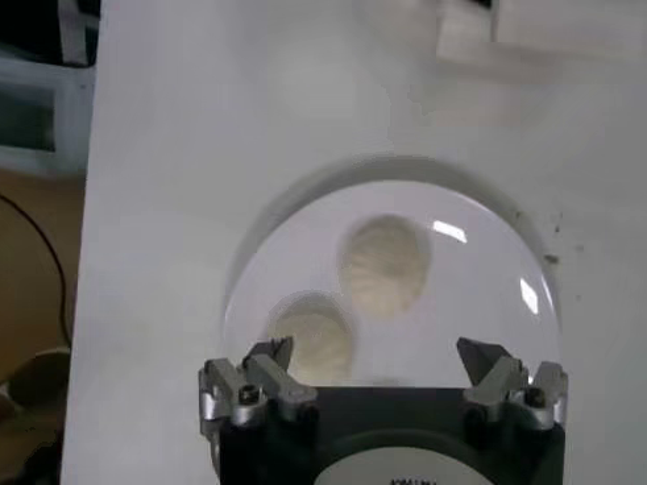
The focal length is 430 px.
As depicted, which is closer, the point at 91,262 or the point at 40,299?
the point at 91,262

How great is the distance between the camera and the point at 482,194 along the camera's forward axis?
40.7 cm

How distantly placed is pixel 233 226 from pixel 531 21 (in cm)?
28.9

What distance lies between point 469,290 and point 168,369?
0.973ft

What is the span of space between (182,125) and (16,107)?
713 millimetres

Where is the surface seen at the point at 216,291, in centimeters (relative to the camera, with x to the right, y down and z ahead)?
(-9.9, 4.6, 41.1)

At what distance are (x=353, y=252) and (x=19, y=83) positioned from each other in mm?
852

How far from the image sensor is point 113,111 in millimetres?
398

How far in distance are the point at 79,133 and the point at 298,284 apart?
743 millimetres

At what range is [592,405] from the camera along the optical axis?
1.400 feet

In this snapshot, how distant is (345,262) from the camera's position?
1.326ft

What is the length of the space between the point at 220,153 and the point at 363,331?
8.36 inches

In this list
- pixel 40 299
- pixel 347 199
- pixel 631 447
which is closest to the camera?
pixel 347 199

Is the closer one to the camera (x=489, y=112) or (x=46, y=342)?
(x=489, y=112)

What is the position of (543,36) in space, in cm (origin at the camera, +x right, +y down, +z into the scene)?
(11.2, -10.4, 21.0)

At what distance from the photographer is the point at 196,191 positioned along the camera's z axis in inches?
15.91

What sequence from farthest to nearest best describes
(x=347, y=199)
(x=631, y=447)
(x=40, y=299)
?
(x=40, y=299) > (x=631, y=447) > (x=347, y=199)

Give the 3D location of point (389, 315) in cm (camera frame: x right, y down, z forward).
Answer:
(6.4, 7.1, 41.3)

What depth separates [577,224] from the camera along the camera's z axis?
1.348ft

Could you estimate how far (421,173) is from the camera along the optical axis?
0.405 metres

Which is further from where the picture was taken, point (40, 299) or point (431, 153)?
point (40, 299)

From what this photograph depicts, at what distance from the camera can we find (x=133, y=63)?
0.396 metres

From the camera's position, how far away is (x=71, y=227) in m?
1.106
